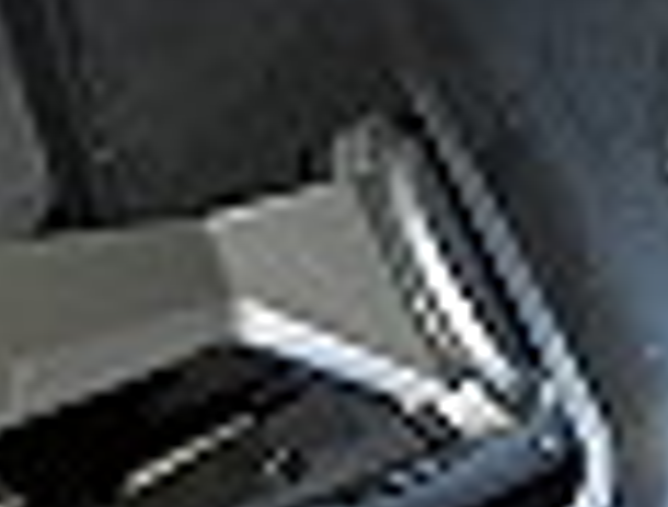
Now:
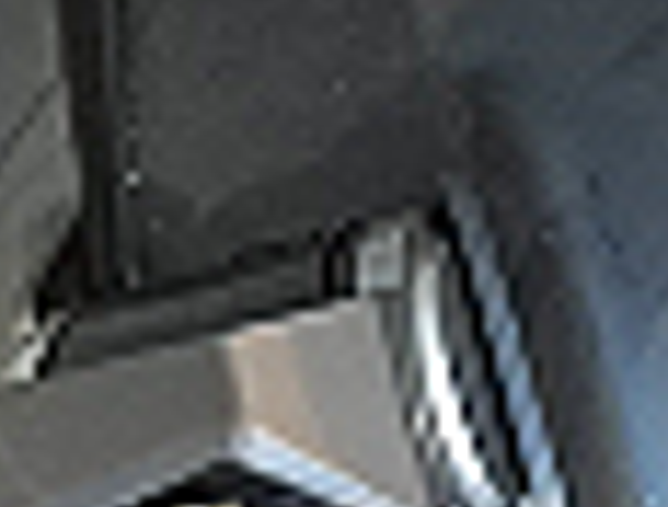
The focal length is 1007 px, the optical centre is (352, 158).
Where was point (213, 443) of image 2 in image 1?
[211, 318]
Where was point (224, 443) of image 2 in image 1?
[223, 319]
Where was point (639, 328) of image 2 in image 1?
[615, 188]
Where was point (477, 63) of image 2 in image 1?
out of view
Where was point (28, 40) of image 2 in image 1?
out of view
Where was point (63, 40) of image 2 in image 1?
[8, 37]
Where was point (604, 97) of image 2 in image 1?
out of view
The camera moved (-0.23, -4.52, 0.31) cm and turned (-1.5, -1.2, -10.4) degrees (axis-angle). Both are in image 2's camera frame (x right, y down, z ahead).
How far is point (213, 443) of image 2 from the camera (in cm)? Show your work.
In image 1: (211, 318)
Lens distortion: small
Corrected for the turn = (211, 318) rotated by (1.5, 1.2, 10.4) degrees = (209, 265)
Disparity in y = 265 − 443 = -178 px
Pixels from centre = 265 − 158 = 107 px
Depth = (focal length × move down − pixels from centre × move ahead) / disparity = (1007 × (-4.52) − 107 × 0.31) / (-178) = (-4551.64 − 33.17) / (-178) = -4584.81 / (-178) = 25.8 cm
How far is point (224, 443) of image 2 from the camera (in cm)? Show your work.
In image 1: (223, 319)
Lens distortion: small
Corrected for the turn = (223, 319) rotated by (1.5, 1.2, 10.4) degrees = (220, 268)
Disparity in y = 268 − 443 = -175 px
Pixels from centre = 268 − 158 = 110 px
Depth = (focal length × move down − pixels from centre × move ahead) / disparity = (1007 × (-4.52) − 110 × 0.31) / (-175) = (-4551.64 − 34.1) / (-175) = -4585.74 / (-175) = 26.2 cm
